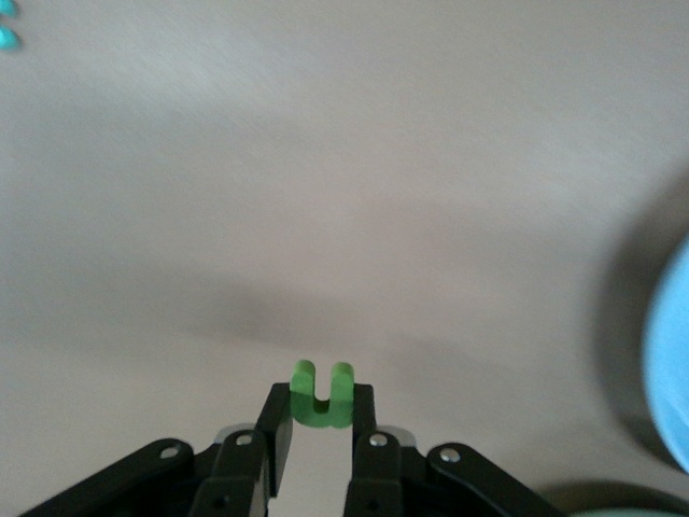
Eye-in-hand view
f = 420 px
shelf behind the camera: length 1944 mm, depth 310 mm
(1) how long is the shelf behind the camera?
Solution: the shelf is 1944 mm long.
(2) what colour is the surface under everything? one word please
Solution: grey
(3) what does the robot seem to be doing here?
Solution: it seems to be picking up or moving a small piece with its gripper.
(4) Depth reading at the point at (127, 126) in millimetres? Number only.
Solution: 207
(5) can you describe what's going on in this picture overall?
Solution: a black two-fingered gripper is holding a small green u-shaped piece over a smooth, greyish surface. part of a round blue object shows at the right edge, with a pale green one below it in the corner. a bit of something teal pokes in at the top left.
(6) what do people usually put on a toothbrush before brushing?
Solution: a bit of toothpaste
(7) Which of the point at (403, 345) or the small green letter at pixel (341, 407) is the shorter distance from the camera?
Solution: small green letter at pixel (341, 407)
